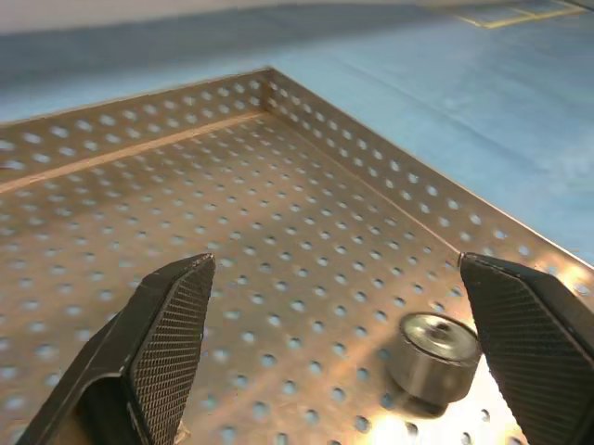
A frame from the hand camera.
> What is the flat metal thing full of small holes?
A perforated metal tray
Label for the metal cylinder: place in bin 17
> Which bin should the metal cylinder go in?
Bin 17
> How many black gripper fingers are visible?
Two
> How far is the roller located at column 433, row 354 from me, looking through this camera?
Close to 15.0 centimetres.
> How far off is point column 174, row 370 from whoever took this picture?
Roughly 7.3 centimetres.
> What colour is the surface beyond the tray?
The surface is blue.
